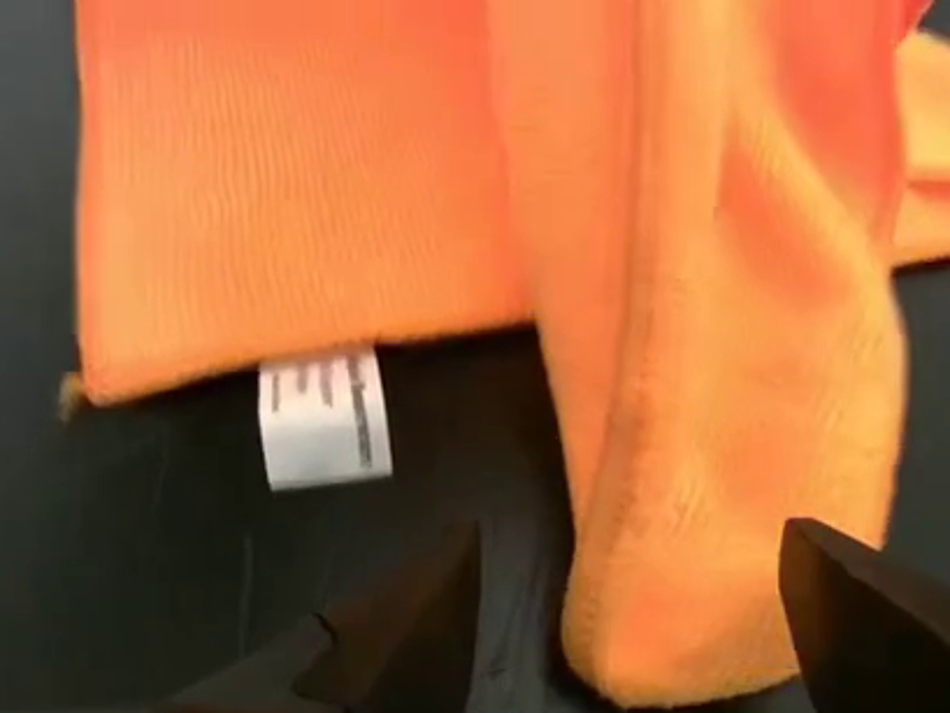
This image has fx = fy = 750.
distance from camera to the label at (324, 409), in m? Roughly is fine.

0.13 m

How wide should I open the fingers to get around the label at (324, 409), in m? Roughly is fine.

0.02 m

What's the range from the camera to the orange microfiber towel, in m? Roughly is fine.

0.15 m

